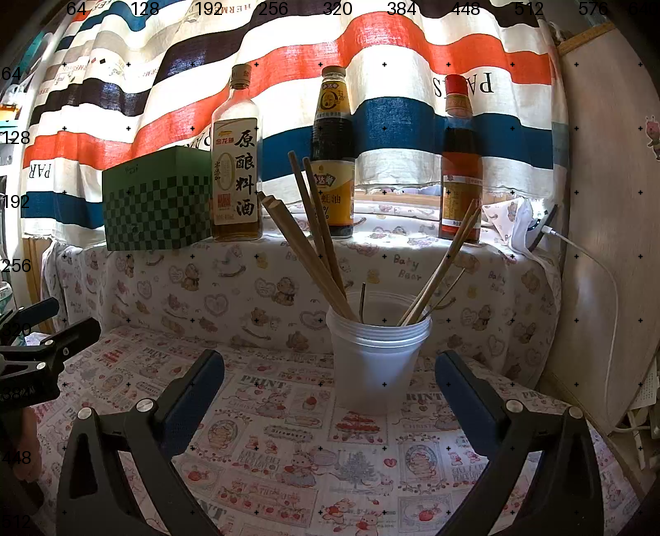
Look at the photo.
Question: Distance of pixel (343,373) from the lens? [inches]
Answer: 8.6

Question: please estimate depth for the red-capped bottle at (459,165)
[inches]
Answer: 11.1

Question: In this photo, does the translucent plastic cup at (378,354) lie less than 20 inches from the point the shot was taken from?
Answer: Yes.

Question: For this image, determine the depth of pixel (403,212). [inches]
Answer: 15.3

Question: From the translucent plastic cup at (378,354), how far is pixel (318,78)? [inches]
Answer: 14.0

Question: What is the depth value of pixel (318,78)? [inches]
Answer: 10.8

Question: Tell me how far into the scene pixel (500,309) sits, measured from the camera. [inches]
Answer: 10.9

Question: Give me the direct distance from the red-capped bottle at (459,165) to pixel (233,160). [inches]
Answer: 11.6

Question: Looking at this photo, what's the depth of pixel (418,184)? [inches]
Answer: 10.5

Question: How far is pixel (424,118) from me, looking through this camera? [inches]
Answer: 9.5

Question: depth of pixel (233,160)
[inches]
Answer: 10.8

